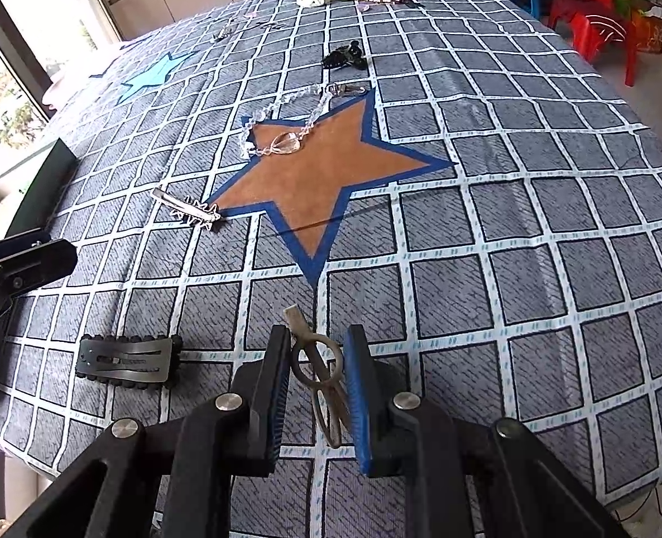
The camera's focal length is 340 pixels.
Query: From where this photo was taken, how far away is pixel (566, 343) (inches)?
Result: 4.9 inches.
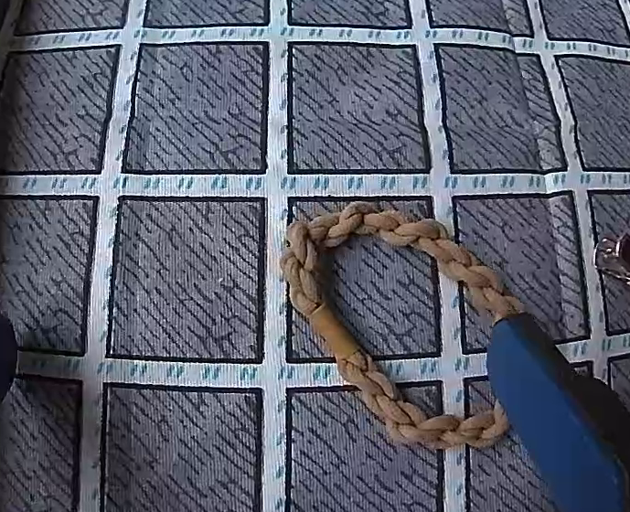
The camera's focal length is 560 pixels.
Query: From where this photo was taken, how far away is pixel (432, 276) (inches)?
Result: 5.0 inches.
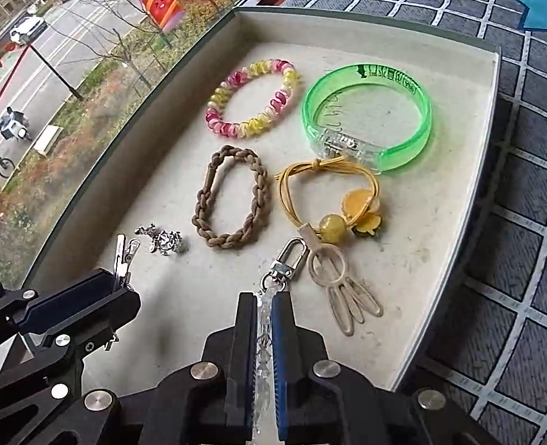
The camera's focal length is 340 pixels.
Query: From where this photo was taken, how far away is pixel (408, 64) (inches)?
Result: 8.1 inches.
